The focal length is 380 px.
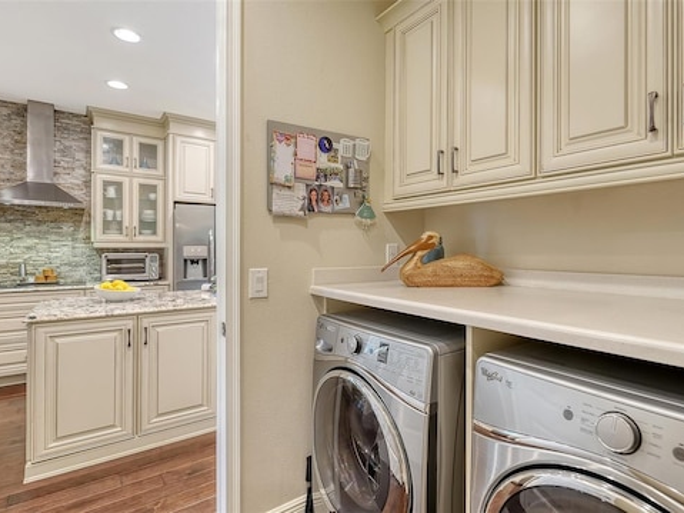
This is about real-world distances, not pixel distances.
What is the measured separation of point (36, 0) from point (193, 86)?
4.20ft

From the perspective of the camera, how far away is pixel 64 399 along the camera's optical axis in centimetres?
220

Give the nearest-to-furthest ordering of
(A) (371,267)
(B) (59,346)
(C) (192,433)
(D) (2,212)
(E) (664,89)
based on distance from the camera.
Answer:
(E) (664,89), (A) (371,267), (B) (59,346), (C) (192,433), (D) (2,212)

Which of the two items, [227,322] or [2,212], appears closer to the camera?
[227,322]

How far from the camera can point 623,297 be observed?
1228mm

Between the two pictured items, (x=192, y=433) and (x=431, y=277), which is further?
(x=192, y=433)

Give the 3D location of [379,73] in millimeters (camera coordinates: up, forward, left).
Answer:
(886, 1840, -184)

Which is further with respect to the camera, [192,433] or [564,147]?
[192,433]

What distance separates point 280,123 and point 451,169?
2.37 feet

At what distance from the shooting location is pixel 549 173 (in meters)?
1.23

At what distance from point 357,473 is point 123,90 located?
385 centimetres

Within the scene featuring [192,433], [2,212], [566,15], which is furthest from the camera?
[2,212]

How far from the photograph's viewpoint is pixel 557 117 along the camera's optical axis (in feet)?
3.91

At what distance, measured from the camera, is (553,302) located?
3.79ft

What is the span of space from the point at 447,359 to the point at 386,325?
1.15ft

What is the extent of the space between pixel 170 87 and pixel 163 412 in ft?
9.13

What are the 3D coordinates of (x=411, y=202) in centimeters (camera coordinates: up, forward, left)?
(25, 172, -32)

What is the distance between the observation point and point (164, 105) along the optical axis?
4011 millimetres

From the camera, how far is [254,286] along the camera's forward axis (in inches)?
60.2

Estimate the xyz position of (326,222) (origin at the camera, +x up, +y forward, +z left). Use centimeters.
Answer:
(15, 171, 7)

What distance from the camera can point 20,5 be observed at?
7.85 feet

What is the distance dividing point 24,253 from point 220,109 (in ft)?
13.0

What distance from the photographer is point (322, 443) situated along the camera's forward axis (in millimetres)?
1513
